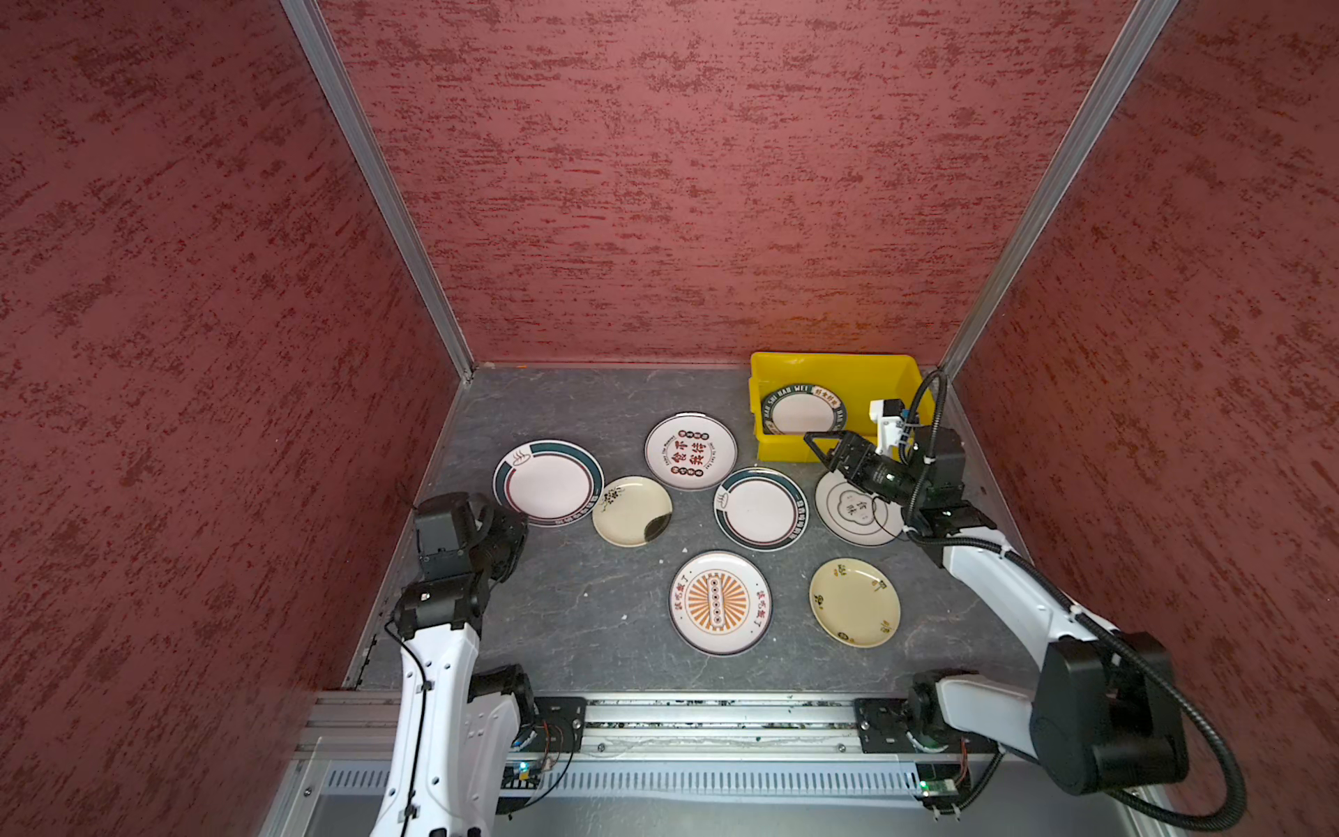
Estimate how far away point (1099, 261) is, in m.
0.840
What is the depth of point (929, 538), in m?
0.635
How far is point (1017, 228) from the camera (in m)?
0.994
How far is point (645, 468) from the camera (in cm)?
104.2
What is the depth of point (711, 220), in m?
0.978
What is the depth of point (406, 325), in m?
1.031
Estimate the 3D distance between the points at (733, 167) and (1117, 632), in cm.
83.2
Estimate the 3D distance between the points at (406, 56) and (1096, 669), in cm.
114.3
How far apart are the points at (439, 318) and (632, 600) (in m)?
0.762
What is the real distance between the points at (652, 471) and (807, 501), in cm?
31.5
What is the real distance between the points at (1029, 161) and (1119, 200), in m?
0.172
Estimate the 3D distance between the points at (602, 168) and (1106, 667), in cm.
95.0
